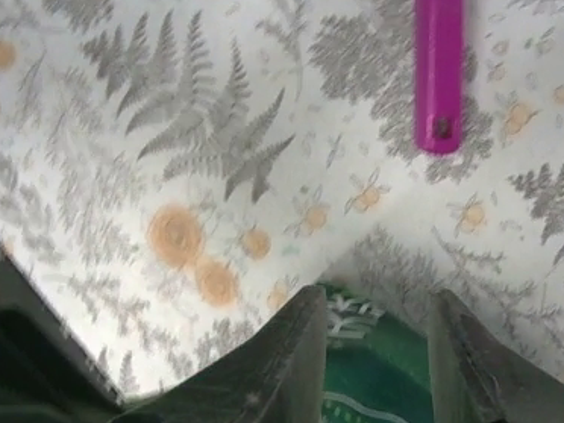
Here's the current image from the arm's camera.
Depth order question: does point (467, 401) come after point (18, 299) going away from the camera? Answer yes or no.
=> no
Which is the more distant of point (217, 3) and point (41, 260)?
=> point (41, 260)
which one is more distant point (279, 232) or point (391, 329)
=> point (279, 232)
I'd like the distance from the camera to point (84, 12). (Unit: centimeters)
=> 44.2 cm
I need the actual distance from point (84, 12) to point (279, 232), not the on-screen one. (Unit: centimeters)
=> 19.0 cm
